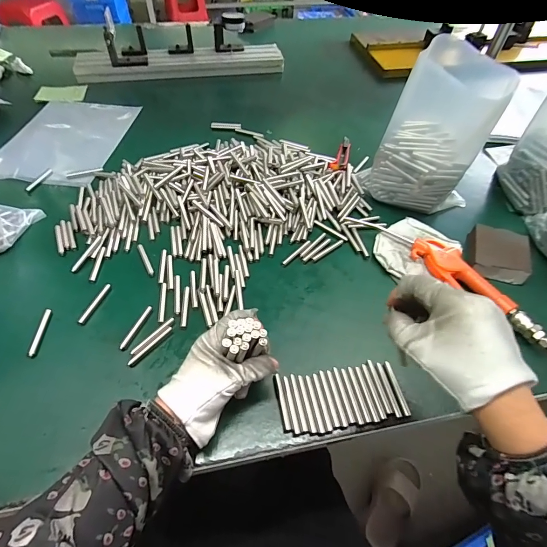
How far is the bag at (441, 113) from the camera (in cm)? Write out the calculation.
Edge pixels: (468, 42), (393, 205)
Physical span ≈ 25.5 cm
Span in pixels = √((468 − 393)² + (205 − 42)²) = 179 px
Focal length ≈ 340 px
Depth = focal length × physical span ÷ span in pixels = 340 × 25.5 ÷ 179 = 48.4 cm
